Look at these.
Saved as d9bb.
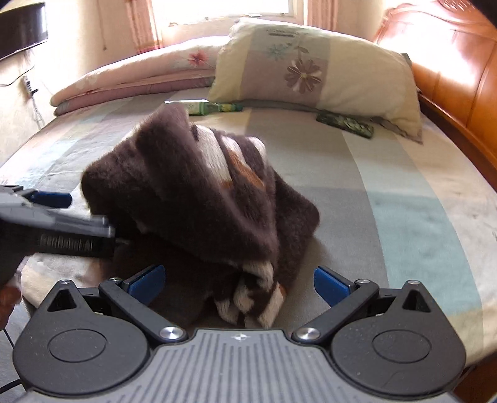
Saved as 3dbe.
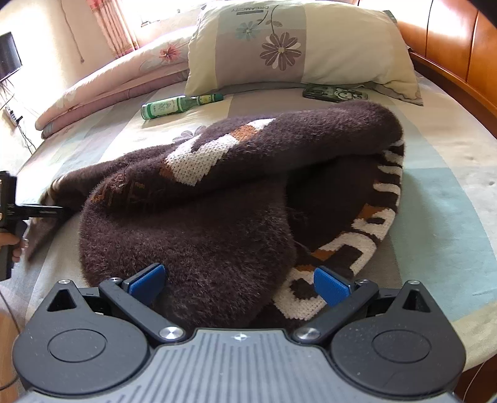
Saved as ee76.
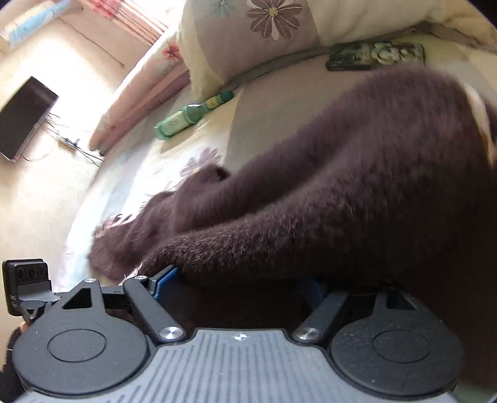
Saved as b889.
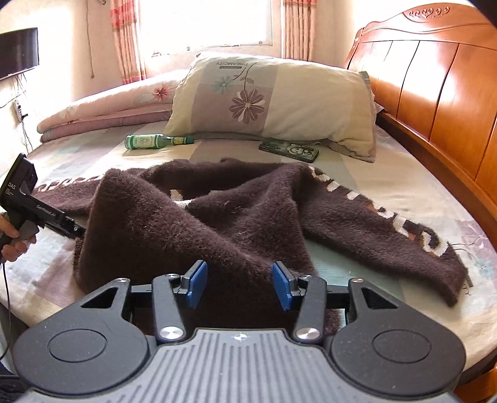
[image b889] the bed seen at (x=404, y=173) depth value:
0.511 m
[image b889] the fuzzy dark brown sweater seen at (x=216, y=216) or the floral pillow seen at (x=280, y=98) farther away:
The floral pillow
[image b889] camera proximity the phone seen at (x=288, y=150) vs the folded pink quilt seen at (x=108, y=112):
The phone
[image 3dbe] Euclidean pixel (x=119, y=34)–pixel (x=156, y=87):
1.891 m
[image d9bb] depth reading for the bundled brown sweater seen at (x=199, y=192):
0.134 m
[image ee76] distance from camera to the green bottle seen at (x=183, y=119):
0.486 m
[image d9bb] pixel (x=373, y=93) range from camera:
0.502 m
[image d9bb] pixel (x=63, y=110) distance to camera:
0.973 m
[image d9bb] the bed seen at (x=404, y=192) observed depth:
0.348 m
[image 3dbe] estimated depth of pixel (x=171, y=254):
0.166 m
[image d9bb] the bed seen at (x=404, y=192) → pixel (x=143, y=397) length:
0.457 m
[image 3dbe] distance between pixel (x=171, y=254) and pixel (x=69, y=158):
0.692 m
